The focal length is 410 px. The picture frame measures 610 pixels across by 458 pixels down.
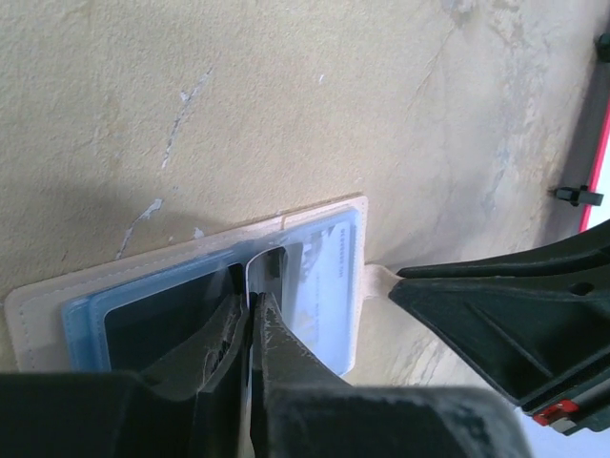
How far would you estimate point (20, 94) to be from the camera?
0.094 meters

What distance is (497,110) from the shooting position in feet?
0.991

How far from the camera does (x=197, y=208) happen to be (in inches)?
5.50

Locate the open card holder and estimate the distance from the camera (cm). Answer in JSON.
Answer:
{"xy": [44, 307], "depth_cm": 11.0}

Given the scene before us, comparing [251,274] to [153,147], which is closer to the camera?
[153,147]

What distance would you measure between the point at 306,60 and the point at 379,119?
0.058m

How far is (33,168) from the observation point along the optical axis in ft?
0.326

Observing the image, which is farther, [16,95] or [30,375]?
[16,95]

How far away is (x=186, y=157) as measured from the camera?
131 millimetres

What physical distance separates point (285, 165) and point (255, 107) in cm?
2.8

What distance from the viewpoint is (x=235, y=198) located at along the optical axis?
0.494 ft

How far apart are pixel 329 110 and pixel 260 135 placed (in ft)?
0.128

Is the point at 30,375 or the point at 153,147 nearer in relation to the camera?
the point at 30,375

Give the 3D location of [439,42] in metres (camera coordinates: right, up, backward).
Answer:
(0.071, 0.099, -0.224)

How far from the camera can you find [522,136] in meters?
0.356

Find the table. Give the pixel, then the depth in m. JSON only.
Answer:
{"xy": [149, 95], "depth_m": 0.117}

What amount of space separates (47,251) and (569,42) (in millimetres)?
436

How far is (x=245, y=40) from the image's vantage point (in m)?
0.136

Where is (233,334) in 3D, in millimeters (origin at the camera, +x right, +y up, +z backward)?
(-18, -26, -100)
